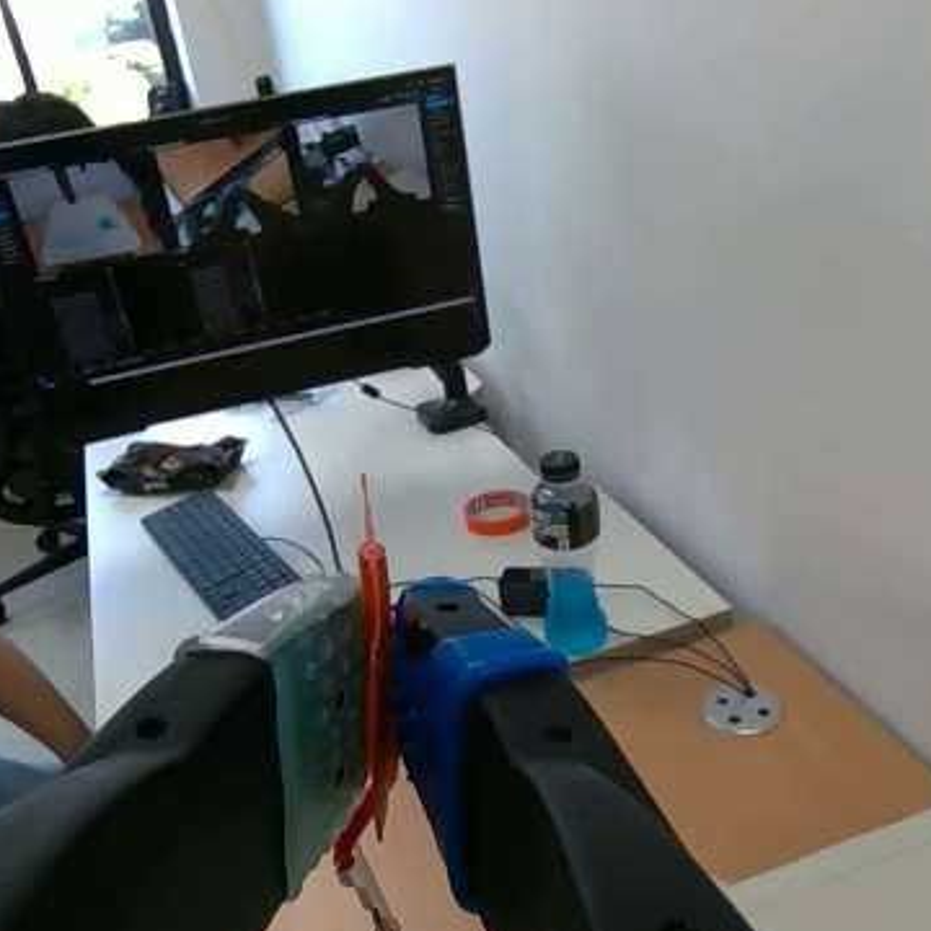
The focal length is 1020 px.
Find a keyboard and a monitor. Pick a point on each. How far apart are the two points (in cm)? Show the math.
Keyboard: at (205, 539), depth ≈ 141.4 cm
Monitor: at (205, 259), depth ≈ 128.9 cm
Difference across the image ≈ 35.2 cm
Depth difference = 141.4 − 128.9 = 12.5 cm
Straight-line distance = √(difference across the image² + depth difference²) = √(35.2² + 12.5²) = 37.4 cm
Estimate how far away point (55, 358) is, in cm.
129.0
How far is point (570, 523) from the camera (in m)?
1.016
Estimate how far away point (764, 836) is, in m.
0.873
